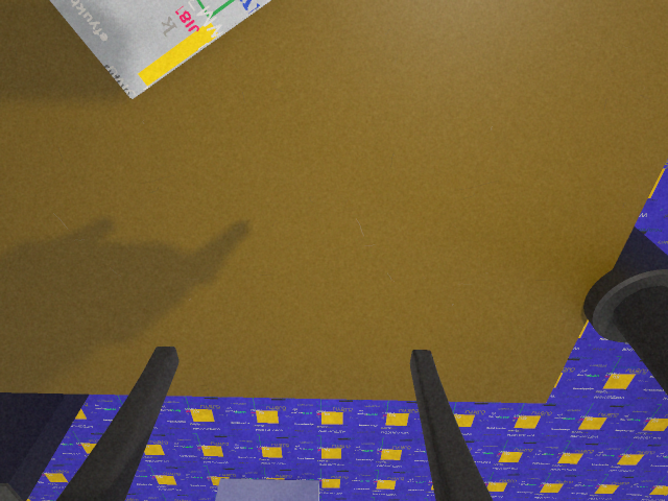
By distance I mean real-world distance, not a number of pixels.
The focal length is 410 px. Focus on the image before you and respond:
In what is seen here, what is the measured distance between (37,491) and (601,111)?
2616 millimetres

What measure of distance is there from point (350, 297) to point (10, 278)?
12.68 inches

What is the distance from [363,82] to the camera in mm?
285

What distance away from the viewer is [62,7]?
25.3 cm

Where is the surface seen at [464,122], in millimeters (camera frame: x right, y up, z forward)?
(96, 93, 299)

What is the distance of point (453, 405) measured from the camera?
1.529m

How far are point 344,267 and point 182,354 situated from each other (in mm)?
212

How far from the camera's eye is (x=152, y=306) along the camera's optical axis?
40.5 centimetres

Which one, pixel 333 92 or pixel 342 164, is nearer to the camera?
pixel 333 92

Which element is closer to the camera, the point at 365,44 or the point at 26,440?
the point at 365,44

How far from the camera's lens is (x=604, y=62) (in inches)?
10.83

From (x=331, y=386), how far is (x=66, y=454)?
1.868 m

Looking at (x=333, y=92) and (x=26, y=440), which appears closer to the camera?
(x=333, y=92)

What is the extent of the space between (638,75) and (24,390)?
0.673 m

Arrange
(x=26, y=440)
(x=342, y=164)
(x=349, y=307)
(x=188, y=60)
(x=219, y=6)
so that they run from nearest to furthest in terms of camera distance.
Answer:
(x=219, y=6)
(x=188, y=60)
(x=342, y=164)
(x=349, y=307)
(x=26, y=440)

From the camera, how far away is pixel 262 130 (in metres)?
0.305

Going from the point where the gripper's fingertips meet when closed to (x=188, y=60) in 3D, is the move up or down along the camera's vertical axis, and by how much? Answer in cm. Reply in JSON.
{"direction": "up", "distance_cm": 16.1}

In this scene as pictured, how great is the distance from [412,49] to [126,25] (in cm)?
18.4

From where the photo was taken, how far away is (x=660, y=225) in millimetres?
1082

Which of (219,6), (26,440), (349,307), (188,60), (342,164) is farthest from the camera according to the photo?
(26,440)

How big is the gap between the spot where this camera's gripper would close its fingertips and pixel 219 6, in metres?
0.230

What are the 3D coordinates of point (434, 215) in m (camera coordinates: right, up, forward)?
(0.084, 0.029, 0.343)

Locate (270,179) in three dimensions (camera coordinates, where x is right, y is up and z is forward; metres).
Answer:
(-0.050, 0.057, 0.326)

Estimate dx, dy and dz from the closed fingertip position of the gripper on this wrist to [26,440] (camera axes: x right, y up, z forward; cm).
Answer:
(-67.7, -39.5, 79.5)

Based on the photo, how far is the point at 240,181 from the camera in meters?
0.328

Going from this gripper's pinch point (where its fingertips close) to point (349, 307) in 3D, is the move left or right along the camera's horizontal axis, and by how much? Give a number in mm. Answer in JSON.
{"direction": "right", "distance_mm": 27}

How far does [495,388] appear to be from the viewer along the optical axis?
1.543 feet
